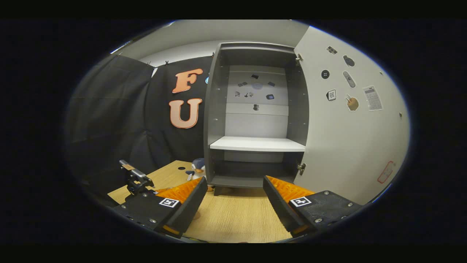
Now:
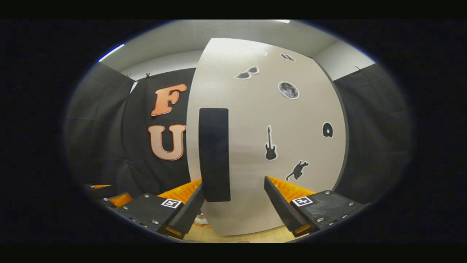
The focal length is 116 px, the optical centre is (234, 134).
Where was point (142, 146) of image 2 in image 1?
[161, 118]
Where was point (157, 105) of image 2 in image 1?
[178, 85]
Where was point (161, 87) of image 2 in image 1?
[180, 71]
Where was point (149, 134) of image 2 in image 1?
[169, 107]
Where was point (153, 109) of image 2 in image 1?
[174, 88]
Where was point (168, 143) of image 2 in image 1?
[185, 113]
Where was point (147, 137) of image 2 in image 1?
[167, 110]
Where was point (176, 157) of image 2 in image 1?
[191, 125]
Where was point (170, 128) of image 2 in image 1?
[189, 101]
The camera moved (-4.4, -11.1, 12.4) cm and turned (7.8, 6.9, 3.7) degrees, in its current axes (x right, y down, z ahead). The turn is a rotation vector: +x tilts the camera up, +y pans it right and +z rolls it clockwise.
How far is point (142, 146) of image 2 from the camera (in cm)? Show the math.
Match in image 1: (161, 118)
Lens distortion: too large to triangulate
Estimated depth ≈ 79.4 cm
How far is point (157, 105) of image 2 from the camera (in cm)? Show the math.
Match in image 1: (178, 85)
Lens distortion: too large to triangulate
Estimated depth ≈ 81.8 cm
